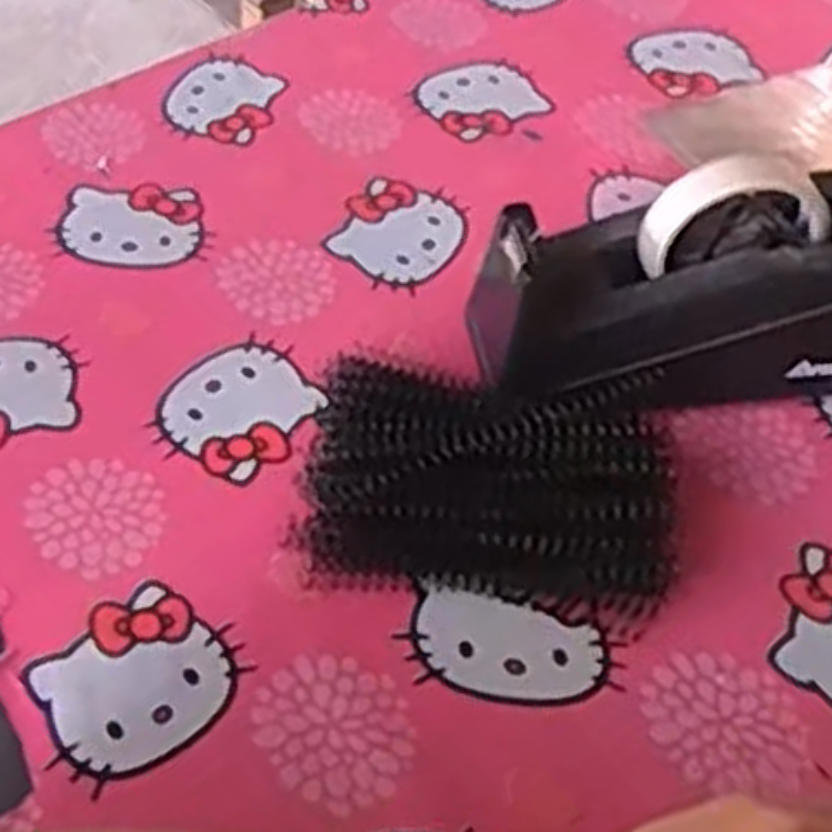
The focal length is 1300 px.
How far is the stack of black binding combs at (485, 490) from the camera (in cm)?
58.9
